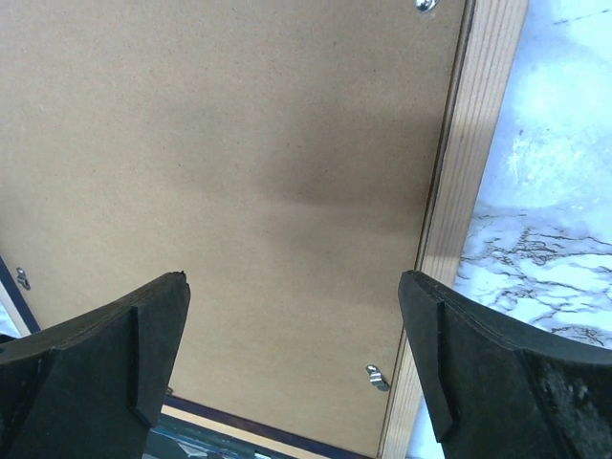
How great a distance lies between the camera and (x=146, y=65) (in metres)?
0.18

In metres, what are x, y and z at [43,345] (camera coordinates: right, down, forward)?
(-0.055, 0.024, 0.078)

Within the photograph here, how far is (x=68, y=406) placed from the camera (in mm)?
75

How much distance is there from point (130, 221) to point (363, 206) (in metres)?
0.15

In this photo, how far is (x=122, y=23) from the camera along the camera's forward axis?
0.17 metres

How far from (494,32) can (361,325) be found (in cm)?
16.2

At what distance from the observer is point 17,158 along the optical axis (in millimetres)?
237

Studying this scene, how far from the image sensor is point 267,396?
29.2 centimetres

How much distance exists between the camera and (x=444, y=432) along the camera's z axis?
4.13 inches

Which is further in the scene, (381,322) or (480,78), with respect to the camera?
(381,322)

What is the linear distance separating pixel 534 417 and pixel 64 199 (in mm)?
272

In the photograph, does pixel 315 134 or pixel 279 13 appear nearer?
pixel 279 13

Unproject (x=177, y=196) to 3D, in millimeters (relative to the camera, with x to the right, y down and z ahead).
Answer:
(-75, -20, 213)

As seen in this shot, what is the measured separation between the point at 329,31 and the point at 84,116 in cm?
14.4

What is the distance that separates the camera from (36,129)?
0.22 metres

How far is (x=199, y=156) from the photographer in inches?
7.71

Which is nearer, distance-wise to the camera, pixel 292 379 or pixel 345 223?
pixel 345 223
